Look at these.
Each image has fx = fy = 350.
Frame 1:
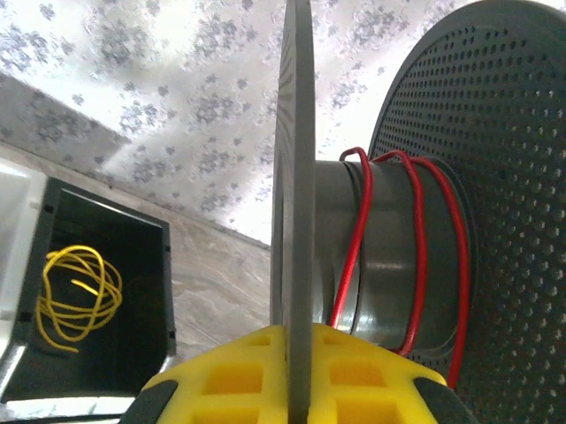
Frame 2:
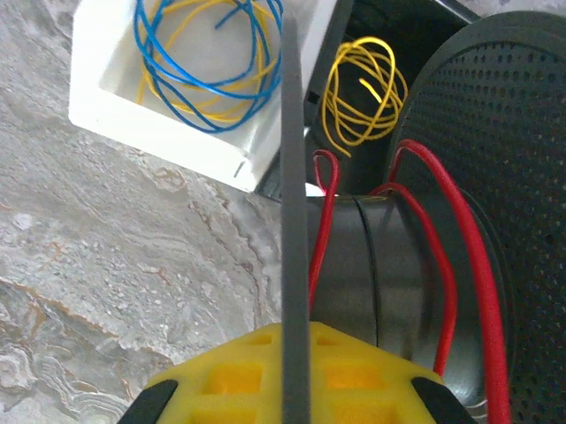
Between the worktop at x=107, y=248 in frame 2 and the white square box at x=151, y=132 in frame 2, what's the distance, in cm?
Roughly 8.8 cm in a straight line.
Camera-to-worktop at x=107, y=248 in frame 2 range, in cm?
Somewhere near 23.5 cm.
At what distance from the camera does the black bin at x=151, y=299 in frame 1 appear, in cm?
Estimated at 32.7 cm.
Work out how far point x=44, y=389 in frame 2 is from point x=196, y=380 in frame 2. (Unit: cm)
It comes to 22.2 cm.
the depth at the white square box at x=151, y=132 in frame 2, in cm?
About 20.9 cm from the camera.
